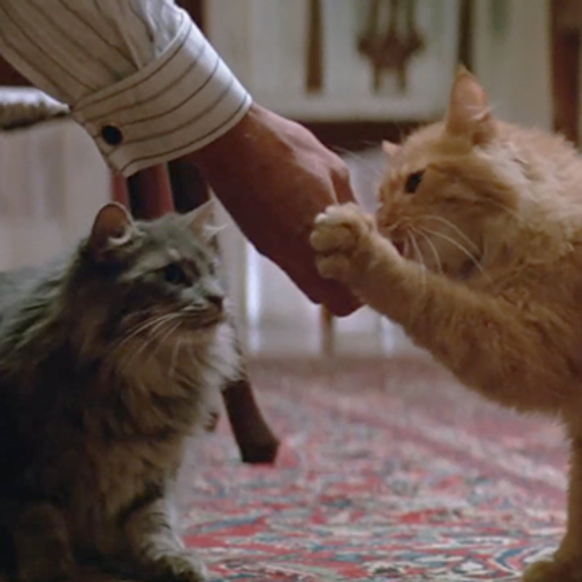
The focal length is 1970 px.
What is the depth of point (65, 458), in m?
1.34
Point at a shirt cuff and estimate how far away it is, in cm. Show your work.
Location: (165, 105)
Endpoints: (96, 141), (231, 73)
Size in pixels = √((231 − 96)² + (141 − 73)²) = 151 px
Physical size ≈ 10.0 cm
Distance from the camera = focal length × physical size / size in pixels = 1970 × 10.0 / 151 = 130.5 cm
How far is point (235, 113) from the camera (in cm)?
130.5
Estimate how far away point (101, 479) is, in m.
1.36
